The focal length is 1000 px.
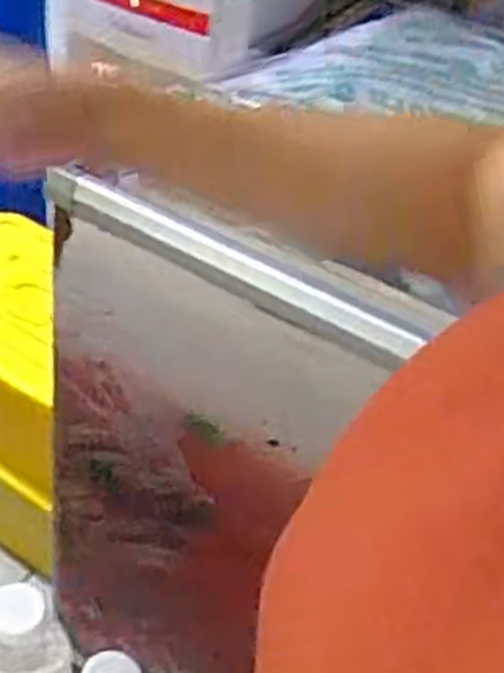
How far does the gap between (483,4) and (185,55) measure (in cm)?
44.0

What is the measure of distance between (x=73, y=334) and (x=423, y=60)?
1.701 ft

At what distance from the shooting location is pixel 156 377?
3.290 feet

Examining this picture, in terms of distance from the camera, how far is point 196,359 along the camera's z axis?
1.00 metres

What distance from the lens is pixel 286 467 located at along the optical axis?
3.214 feet

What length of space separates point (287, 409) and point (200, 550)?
0.780 ft

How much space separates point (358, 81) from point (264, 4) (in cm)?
19.7

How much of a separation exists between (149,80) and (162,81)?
2.2cm

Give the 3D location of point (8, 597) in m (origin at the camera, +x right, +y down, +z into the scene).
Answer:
(-0.118, 0.126, 0.482)

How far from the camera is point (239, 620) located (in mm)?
1111

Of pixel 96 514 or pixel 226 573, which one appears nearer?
pixel 226 573

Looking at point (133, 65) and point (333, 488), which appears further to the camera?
point (133, 65)

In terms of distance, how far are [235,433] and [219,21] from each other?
19.95 inches

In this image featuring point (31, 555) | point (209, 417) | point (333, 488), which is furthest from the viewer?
point (31, 555)

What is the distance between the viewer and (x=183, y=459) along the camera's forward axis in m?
1.05

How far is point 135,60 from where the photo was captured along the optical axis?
1257 millimetres

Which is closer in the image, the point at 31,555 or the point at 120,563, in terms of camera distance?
the point at 120,563

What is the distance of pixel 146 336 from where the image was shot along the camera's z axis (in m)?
1.01

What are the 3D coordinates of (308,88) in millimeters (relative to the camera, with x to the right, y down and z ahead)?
(60, -267, 1074)

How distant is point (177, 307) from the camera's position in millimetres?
1018

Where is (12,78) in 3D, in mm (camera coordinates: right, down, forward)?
(-109, -117, 439)

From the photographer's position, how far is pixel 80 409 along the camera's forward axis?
113.4 centimetres

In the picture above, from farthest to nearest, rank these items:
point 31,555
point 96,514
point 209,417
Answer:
1. point 31,555
2. point 96,514
3. point 209,417
